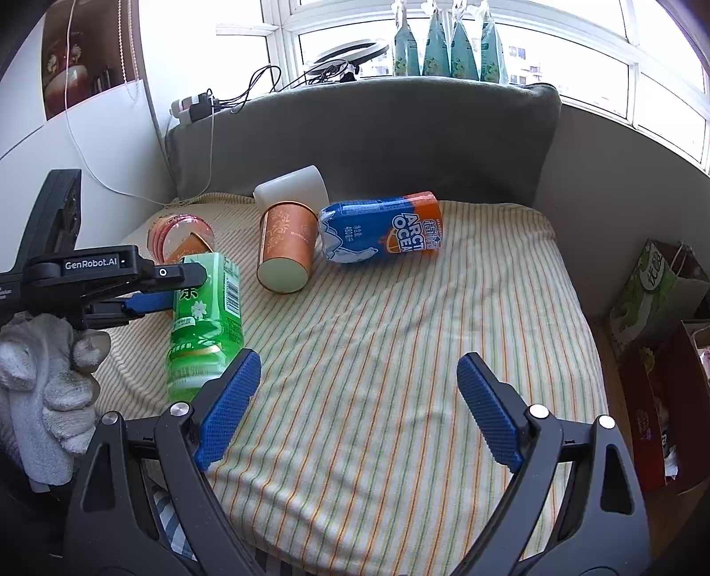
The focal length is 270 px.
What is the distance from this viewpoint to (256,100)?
39.4 cm

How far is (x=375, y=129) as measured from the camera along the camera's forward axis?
0.383m

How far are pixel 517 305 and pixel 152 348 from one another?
0.372 metres

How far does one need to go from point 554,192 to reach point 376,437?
437mm

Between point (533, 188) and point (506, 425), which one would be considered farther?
point (533, 188)

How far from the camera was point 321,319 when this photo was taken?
0.795 ft

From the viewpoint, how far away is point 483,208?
0.344 meters

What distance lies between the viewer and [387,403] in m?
0.174

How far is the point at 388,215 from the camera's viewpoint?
26.1 centimetres

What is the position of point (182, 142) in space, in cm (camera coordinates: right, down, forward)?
(-41.9, -33.3, 49.9)

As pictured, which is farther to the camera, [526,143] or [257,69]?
[257,69]

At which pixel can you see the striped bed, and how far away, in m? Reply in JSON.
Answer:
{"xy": [400, 354], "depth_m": 0.204}

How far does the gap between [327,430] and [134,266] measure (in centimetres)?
15.6

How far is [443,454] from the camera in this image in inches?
5.50

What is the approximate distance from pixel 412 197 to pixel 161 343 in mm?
312

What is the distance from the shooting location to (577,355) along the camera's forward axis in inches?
6.40

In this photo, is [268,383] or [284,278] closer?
[268,383]

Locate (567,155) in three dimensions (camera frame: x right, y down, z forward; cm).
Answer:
(32.5, -19.2, 29.4)
